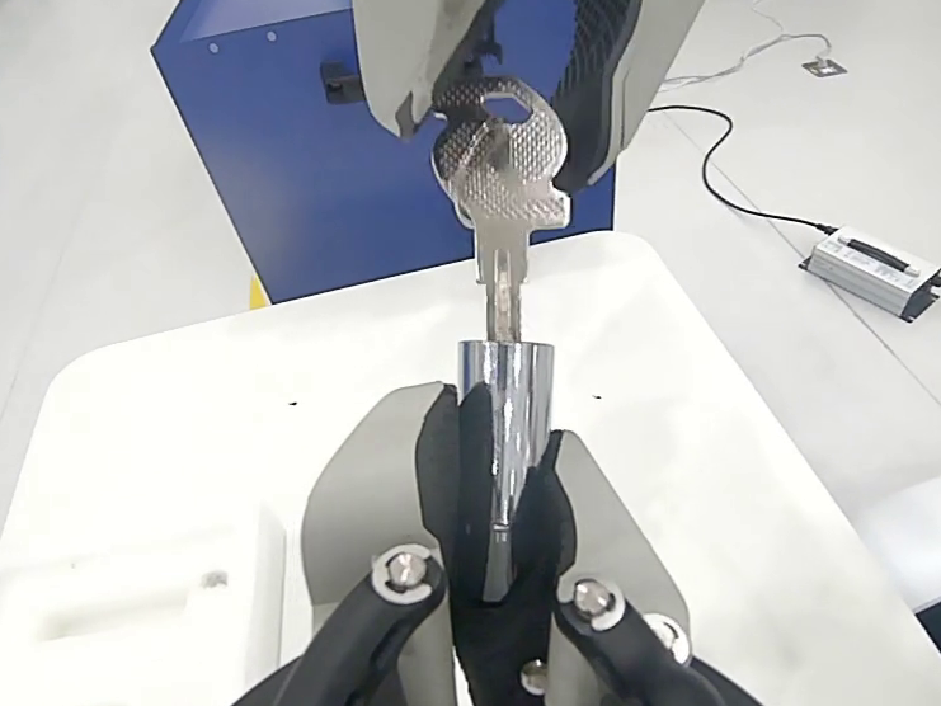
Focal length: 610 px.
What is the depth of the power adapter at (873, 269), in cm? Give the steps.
Physical size ≈ 28.3 cm
Edges: (819, 243), (935, 299)
Size in pixels = √((935 - 819)² + (299 - 243)²) = 129 px
Distance = focal length × physical size / size in pixels = 610 × 28.3 / 129 = 133.8 cm
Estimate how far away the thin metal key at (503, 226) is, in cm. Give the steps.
Physical size ≈ 4.6 cm
Edges: (494, 76), (511, 340)
Size in pixels = √((511 - 494)² + (340 - 76)²) = 265 px
Distance = focal length × physical size / size in pixels = 610 × 4.6 / 265 = 10.6 cm
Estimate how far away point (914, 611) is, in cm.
60.5
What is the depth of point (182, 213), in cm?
189.5
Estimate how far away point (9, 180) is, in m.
2.20
